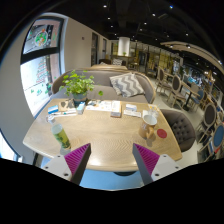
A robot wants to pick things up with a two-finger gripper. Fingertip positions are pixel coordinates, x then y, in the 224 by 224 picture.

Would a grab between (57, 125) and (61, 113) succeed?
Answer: No

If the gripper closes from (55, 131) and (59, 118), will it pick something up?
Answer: No

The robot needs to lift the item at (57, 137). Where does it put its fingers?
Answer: [[50, 131], [55, 118]]

